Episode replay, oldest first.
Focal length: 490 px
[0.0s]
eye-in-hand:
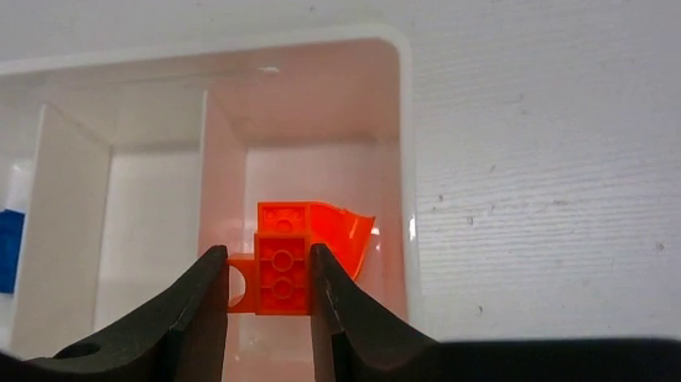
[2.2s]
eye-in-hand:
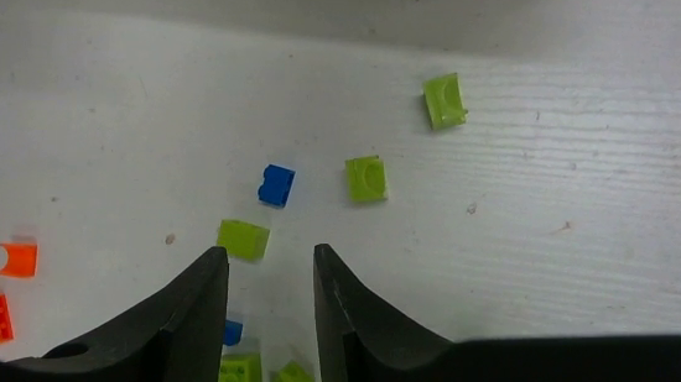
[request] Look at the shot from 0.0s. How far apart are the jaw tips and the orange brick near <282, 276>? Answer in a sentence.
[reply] The Euclidean distance from the gripper fingertips to the orange brick near <282, 276> is 11 millimetres.
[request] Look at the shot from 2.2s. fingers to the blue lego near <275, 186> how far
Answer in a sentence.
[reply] The separation between the fingertips and the blue lego near <275, 186> measures 57 millimetres.
